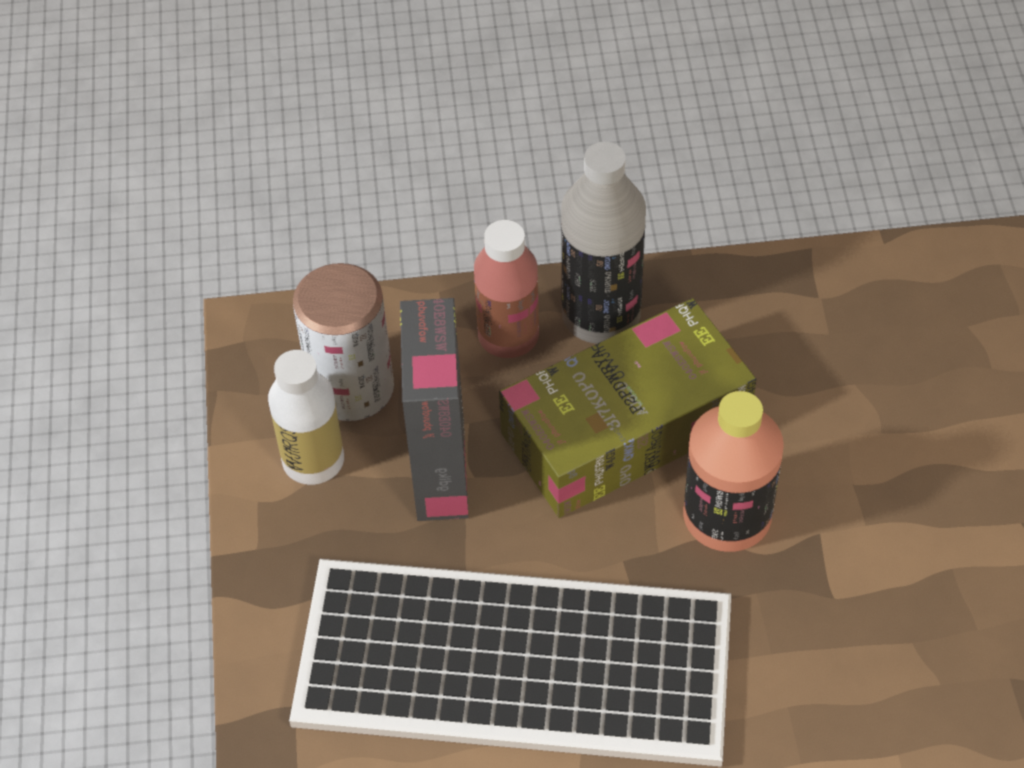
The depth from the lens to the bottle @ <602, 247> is 1.47 m.
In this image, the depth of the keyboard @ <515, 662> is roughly 1.39 m.
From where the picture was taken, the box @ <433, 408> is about 1.36 m away.
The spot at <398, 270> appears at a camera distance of 2.82 m.
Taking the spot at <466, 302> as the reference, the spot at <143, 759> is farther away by 0.80 m.
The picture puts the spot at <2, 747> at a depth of 2.41 m.
